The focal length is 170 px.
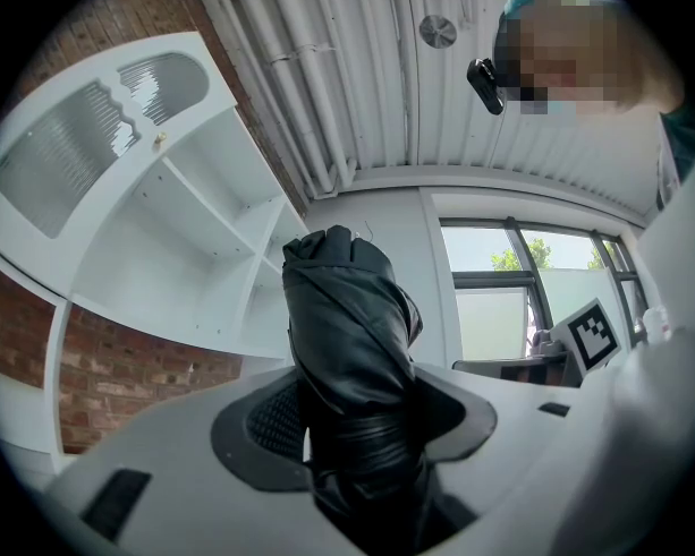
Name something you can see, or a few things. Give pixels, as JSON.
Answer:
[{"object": "umbrella", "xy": [352, 326]}]

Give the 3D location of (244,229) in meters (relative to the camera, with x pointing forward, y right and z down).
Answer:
(0.615, -0.414, -0.195)

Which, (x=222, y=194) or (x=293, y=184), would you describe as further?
(x=293, y=184)

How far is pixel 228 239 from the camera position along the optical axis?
0.458 meters

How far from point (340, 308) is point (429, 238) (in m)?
1.226

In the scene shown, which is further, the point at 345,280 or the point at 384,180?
the point at 384,180

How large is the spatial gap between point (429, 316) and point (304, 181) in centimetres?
150.5

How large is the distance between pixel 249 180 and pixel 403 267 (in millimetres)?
957

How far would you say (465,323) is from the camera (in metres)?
1.129

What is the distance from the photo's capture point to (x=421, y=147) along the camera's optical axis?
121.7 centimetres

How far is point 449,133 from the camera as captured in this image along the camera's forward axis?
1028 mm

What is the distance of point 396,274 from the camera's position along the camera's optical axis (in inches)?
41.57

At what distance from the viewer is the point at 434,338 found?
2.748 ft

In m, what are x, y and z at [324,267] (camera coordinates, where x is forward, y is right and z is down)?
(0.097, -0.013, -0.006)

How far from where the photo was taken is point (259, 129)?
82.5cm

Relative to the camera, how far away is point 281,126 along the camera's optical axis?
0.851 meters

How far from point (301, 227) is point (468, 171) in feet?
5.066

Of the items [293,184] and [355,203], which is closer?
[293,184]
